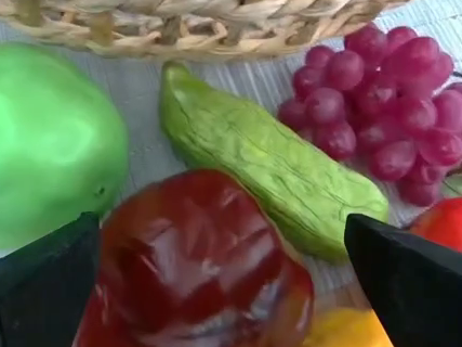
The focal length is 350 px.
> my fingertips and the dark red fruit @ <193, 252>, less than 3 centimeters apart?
Yes
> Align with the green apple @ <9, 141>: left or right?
Left
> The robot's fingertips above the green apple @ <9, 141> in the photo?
No
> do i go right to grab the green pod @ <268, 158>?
Yes
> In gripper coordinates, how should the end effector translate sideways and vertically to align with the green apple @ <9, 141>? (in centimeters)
6.8 centimeters to the left, 2.5 centimeters up
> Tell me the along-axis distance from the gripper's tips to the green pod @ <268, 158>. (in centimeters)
4.9 centimeters
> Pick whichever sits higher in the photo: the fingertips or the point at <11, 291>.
The fingertips
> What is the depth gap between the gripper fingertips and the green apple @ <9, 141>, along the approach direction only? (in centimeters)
0.8 centimeters
